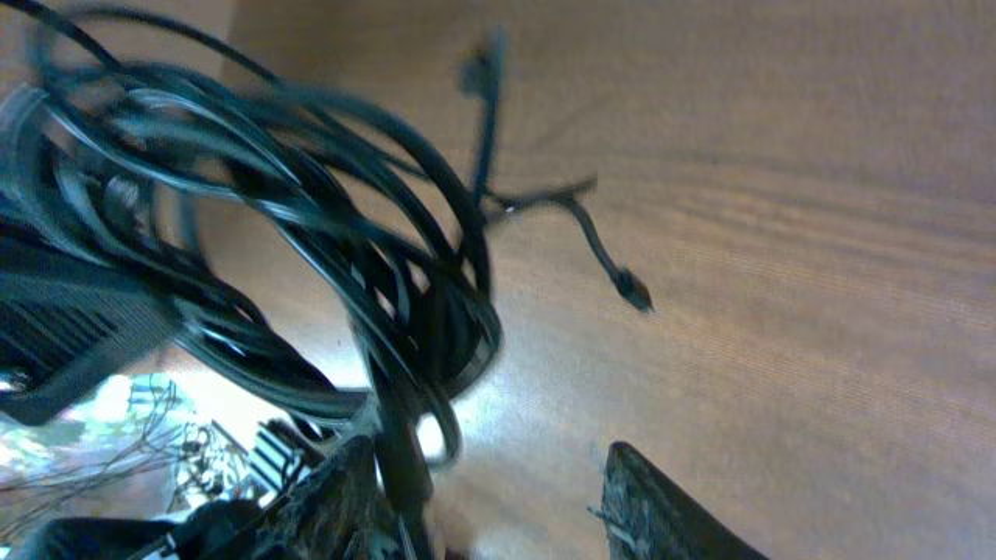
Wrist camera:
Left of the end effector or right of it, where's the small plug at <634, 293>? Right
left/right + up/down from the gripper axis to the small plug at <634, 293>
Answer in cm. 9.9cm right, then 8.8cm down
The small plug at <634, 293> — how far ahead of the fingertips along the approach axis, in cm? 25.4cm
